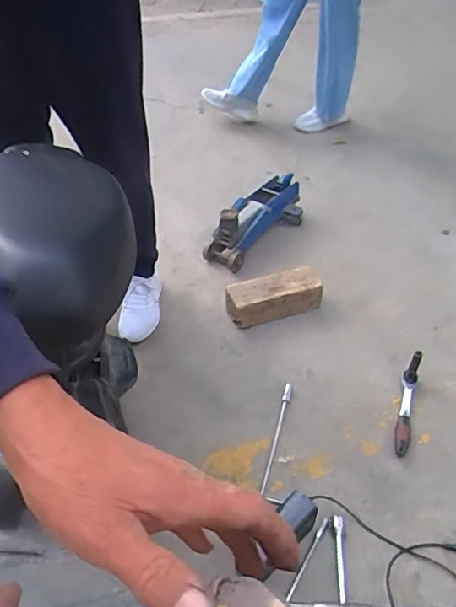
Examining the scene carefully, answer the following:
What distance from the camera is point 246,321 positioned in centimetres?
133.1

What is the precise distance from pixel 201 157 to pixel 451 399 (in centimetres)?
129.8

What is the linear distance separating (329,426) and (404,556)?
30.7cm

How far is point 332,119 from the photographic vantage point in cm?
204.8

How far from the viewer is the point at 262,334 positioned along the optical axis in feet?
4.339

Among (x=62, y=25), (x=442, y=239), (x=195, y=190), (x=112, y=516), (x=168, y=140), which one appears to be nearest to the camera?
(x=112, y=516)

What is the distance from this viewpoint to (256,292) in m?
1.323

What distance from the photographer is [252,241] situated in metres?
1.559

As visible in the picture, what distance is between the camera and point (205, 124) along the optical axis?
2.155m

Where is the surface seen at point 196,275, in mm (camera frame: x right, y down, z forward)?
(-94, -83, 1519)

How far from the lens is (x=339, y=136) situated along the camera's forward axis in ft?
6.921

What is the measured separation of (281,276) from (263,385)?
311mm

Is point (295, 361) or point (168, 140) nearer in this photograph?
point (295, 361)

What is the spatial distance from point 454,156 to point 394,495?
1.212m

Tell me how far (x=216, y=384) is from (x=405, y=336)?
509 mm

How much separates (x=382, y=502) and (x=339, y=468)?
4.28 inches

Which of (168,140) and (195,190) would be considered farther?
(168,140)

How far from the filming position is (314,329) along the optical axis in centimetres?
135.1

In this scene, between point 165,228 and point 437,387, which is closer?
point 437,387

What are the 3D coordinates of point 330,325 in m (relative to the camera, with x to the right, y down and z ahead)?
(0.273, 0.060, 1.355)

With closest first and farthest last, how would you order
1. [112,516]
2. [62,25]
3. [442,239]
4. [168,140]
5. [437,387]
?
1. [112,516]
2. [62,25]
3. [437,387]
4. [442,239]
5. [168,140]

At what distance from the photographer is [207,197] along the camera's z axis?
1.793 metres

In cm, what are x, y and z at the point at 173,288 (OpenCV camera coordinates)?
(-15.9, -4.2, 149.3)
